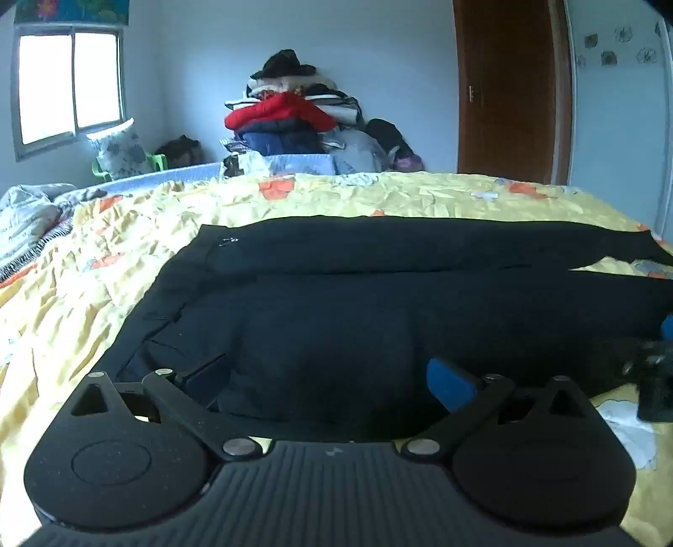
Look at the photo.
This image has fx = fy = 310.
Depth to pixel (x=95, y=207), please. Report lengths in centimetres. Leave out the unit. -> 65.8
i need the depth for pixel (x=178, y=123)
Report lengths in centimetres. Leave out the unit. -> 234.3
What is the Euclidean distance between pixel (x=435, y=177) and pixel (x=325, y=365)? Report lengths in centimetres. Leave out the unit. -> 61.5
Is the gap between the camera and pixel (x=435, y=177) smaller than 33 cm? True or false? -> false
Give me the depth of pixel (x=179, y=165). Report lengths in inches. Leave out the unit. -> 87.1
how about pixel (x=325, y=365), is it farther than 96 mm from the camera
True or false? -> true
